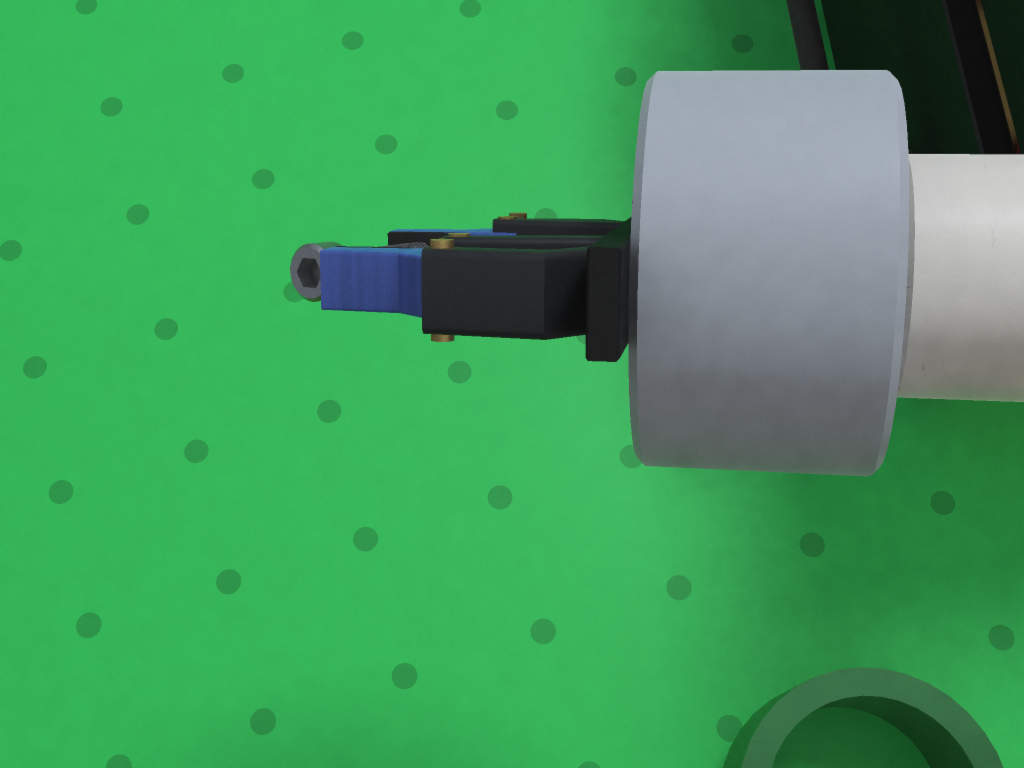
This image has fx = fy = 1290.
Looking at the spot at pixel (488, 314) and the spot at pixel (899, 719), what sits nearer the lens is the spot at pixel (488, 314).
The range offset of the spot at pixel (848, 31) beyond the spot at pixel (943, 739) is 99 mm.
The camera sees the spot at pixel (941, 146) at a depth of 473 mm.
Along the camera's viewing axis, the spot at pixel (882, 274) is 229 mm out.
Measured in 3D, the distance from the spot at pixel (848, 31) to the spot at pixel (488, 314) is 391 mm.
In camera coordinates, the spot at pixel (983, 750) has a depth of 455 mm.
